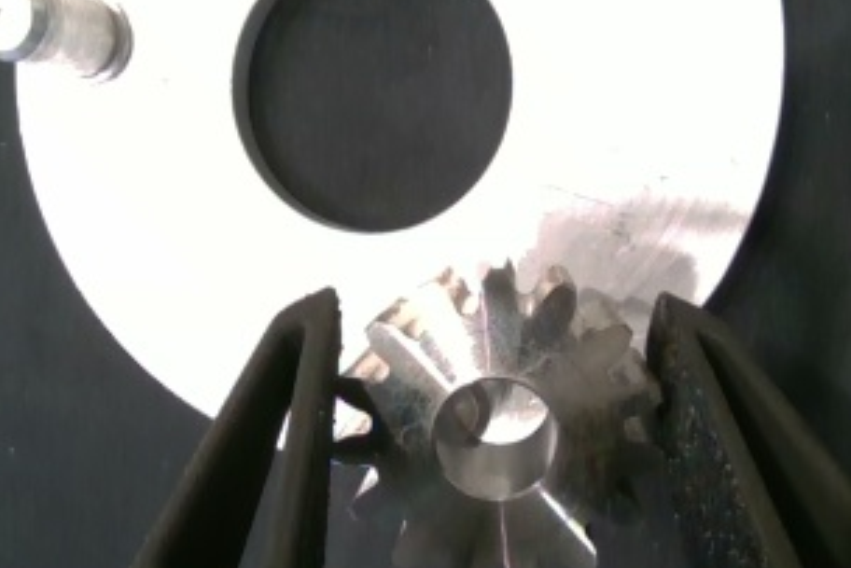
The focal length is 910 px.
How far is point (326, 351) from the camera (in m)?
0.10
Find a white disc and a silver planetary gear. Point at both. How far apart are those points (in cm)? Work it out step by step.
White disc: at (614, 197), depth ≈ 15.3 cm
Silver planetary gear: at (513, 395), depth ≈ 11.4 cm
Offset in the image plane ≈ 3.8 cm
Depth offset = 15.3 - 11.4 = 3.9 cm
Straight-line distance = √(offset in the image plane² + depth offset²) = √(3.8² + 3.9²) = 5.4 cm
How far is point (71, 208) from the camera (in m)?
0.17
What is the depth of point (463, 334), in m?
0.11
